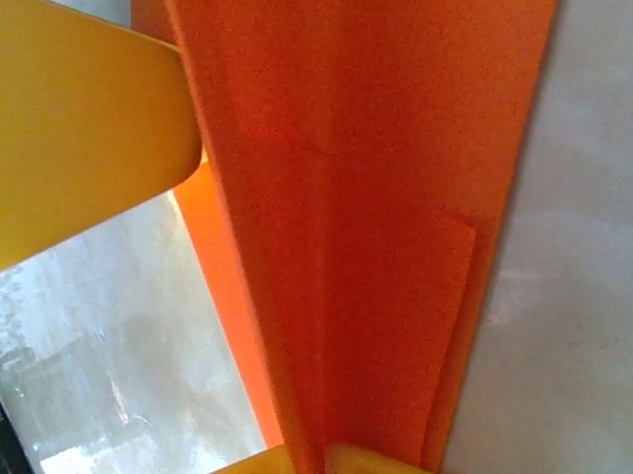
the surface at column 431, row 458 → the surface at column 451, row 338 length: 2.0 cm
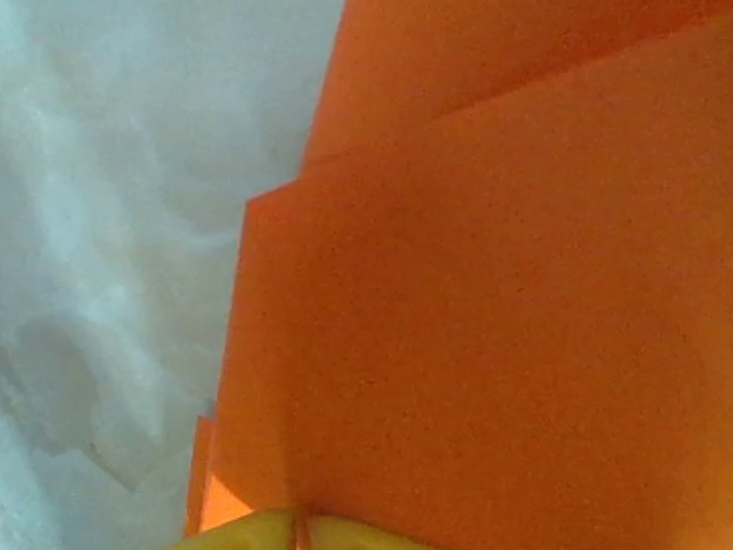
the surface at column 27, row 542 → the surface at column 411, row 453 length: 12.7 cm
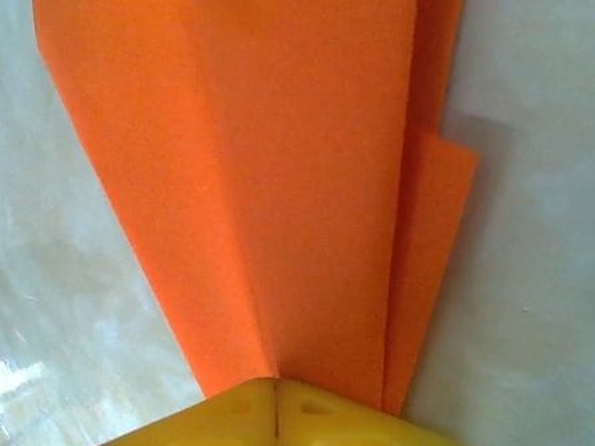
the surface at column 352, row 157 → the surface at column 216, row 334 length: 4.8 cm
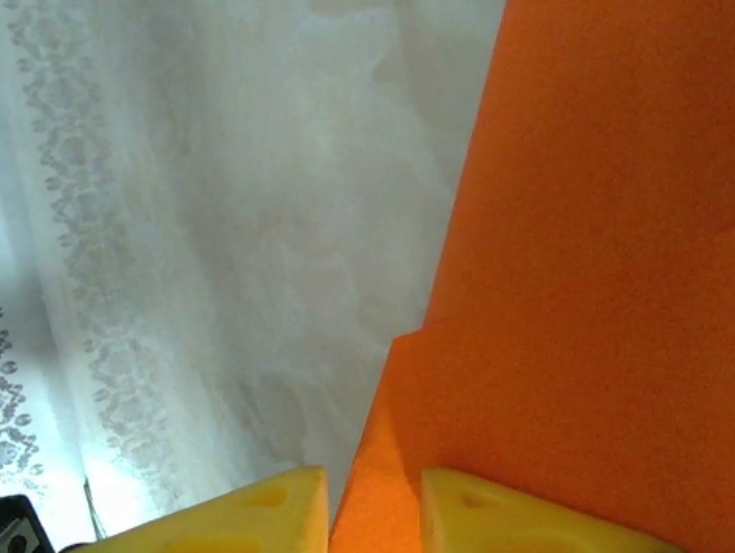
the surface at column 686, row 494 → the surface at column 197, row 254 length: 14.7 cm
